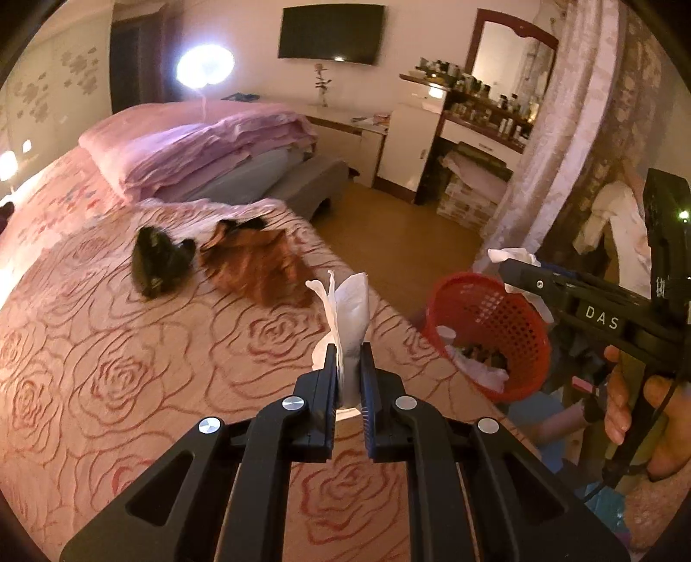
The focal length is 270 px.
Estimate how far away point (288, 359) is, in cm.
20.0
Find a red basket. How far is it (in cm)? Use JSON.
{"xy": [471, 303], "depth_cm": 39.7}
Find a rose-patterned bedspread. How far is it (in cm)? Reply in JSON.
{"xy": [188, 344], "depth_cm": 18.9}
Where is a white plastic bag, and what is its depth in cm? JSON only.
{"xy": [346, 305], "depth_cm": 11.4}
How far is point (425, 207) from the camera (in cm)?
162.0
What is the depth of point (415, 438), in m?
0.062
